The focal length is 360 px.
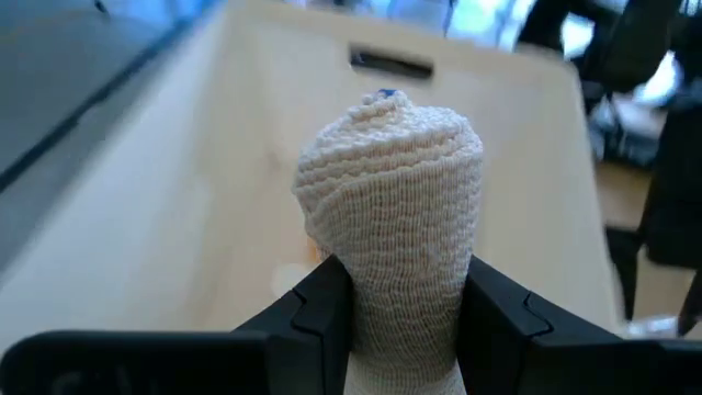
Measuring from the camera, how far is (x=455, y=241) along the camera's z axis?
0.08 metres

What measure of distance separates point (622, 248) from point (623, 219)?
17.6cm

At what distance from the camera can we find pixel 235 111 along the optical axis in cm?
33.0

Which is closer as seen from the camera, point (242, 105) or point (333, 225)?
point (333, 225)

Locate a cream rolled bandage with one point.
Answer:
(391,188)

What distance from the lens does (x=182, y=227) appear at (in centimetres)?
32.1

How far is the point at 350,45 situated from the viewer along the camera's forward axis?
0.976 ft

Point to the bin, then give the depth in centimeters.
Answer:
(197, 165), 31.0 centimeters

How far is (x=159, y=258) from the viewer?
1.005ft

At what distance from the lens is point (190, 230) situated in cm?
33.3

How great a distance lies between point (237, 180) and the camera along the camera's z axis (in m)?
0.38

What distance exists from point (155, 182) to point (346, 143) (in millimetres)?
240

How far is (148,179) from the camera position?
263mm

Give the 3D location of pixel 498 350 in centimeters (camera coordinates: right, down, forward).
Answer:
(2.7, 2.8, 6.6)

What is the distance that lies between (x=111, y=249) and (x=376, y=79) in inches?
9.73

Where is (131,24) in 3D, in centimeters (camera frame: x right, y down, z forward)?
(-122.3, -96.6, 192.6)

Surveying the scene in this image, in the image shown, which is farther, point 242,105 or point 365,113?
point 242,105

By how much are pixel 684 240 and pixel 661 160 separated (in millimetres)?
75

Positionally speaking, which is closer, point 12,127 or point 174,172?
point 174,172
